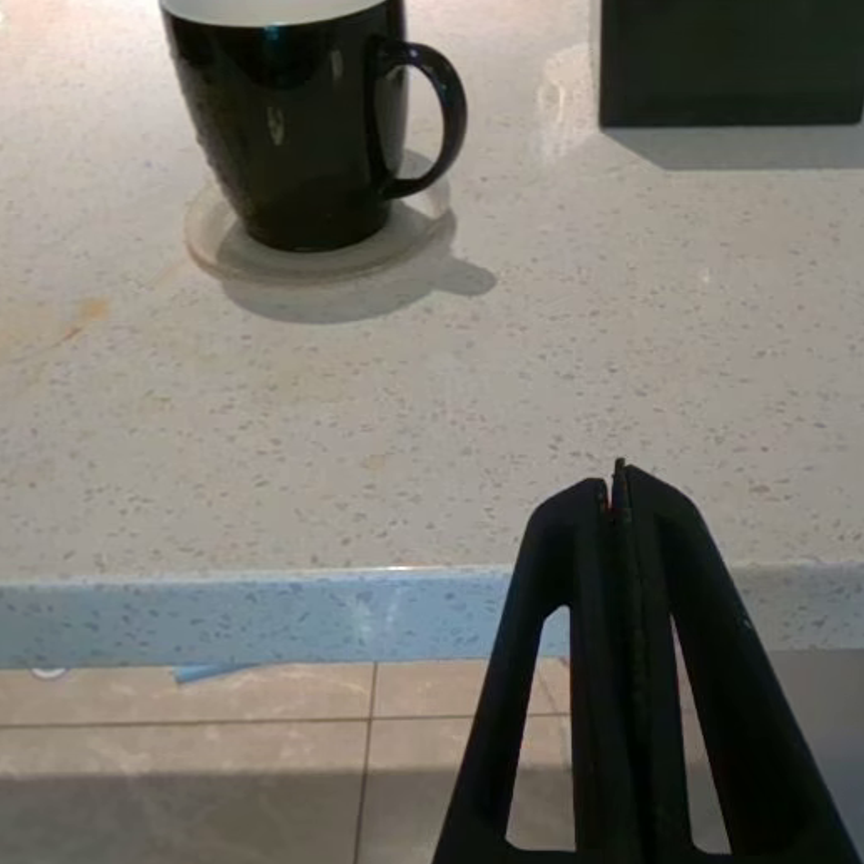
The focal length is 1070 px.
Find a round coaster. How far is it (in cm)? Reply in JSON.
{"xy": [233, 258], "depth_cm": 41.0}
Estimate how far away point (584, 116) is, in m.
0.482
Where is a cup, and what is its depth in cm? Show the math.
Position in the image: (293, 49)
Endpoints: (198, 133), (428, 47)
Span in the image = √((428 - 198)² + (133 - 47)²) = 246 px
Real span ≈ 8.8 cm
Distance from the camera = focal length · real span / span in the image = 1070 · 8.8 / 246 = 38.3 cm
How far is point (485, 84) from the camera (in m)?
0.508
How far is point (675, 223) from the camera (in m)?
0.413
